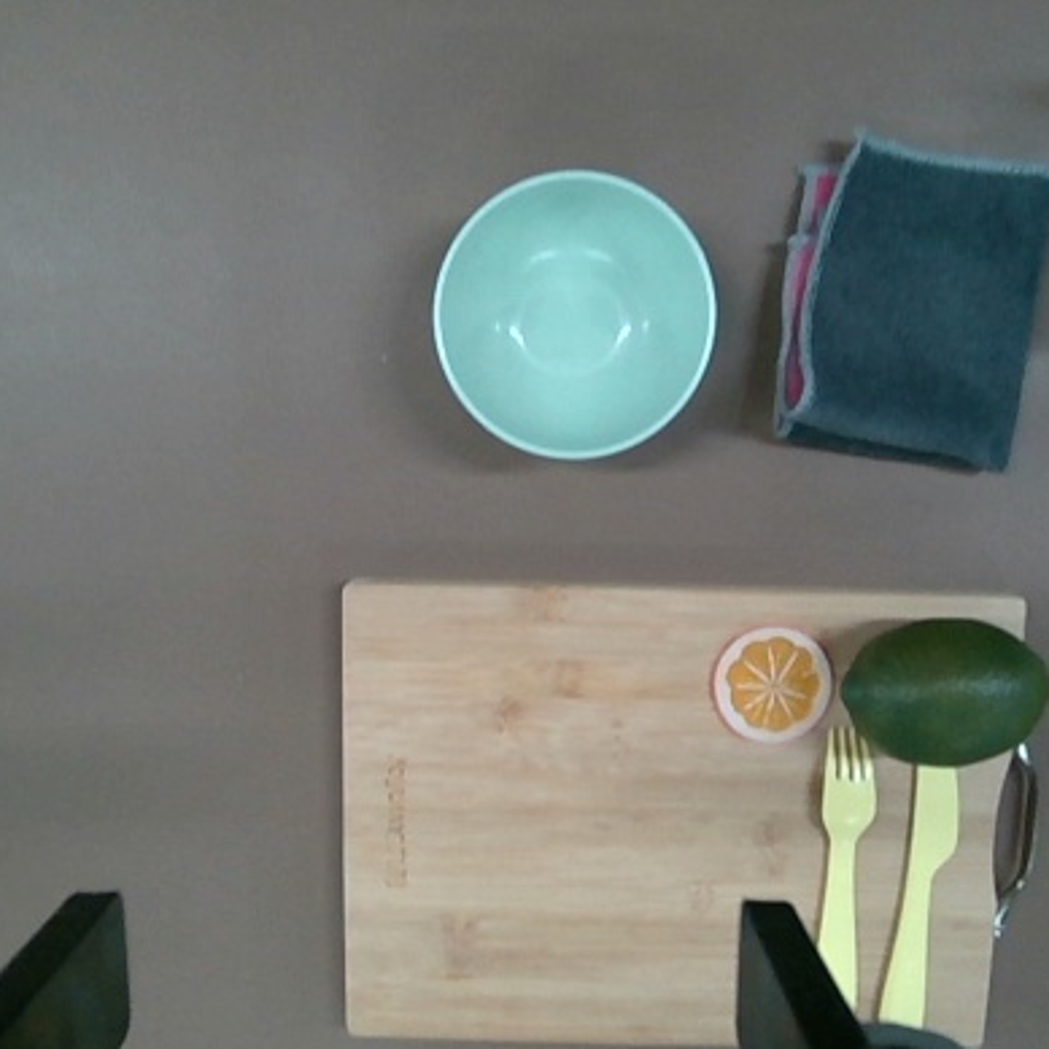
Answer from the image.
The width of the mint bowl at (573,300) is 12cm.
